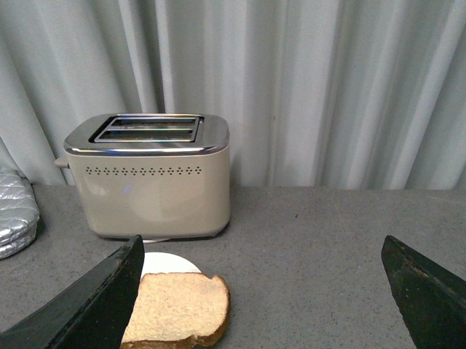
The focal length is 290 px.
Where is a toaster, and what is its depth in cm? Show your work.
Pixel: (151, 172)
Edges: (73, 176), (228, 176)
Span in pixels = 228 − 73 = 155 px
Actual span ≈ 23.8 cm
Depth = focal length × actual span / span in pixels = 290 × 23.8 / 155 = 44.5 cm
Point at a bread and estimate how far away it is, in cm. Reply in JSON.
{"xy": [182, 308], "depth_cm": 36.6}
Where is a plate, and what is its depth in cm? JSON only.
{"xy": [157, 262], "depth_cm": 45.0}
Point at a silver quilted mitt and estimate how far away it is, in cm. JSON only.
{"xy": [18, 206], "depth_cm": 52.5}
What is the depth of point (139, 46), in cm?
53.1
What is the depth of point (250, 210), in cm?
59.4
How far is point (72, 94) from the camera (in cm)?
56.5
